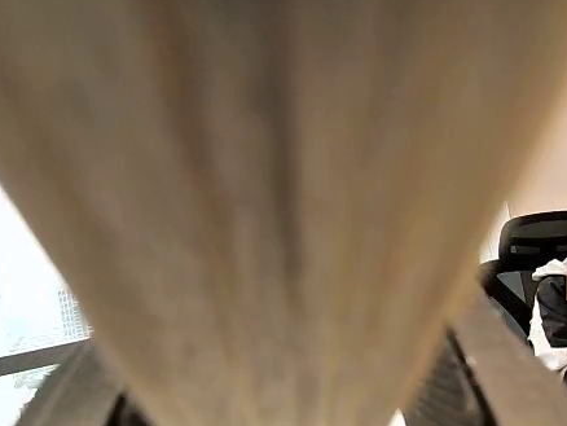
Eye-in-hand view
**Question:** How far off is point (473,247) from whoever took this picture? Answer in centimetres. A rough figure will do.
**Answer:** 7 centimeters

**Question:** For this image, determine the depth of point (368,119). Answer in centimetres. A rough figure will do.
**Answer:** 6 centimeters

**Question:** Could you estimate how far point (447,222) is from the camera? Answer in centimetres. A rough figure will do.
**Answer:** 6 centimeters

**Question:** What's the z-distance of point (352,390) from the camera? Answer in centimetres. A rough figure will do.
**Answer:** 7 centimeters

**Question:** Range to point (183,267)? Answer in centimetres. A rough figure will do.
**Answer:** 6 centimeters

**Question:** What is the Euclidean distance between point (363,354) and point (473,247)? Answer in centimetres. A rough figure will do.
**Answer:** 3 centimeters

